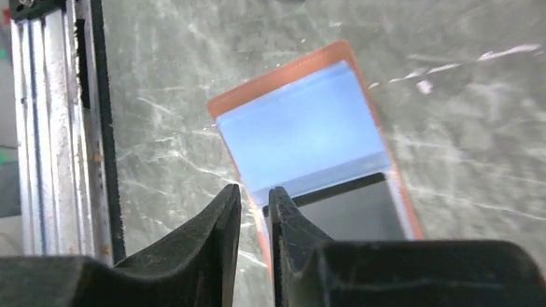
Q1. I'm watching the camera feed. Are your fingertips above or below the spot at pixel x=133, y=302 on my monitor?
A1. Above

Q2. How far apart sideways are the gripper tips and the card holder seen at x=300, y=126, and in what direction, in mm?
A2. Right by 23 mm

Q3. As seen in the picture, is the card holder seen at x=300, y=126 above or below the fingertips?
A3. Above

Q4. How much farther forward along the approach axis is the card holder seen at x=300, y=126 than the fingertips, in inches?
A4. About 3.0 in

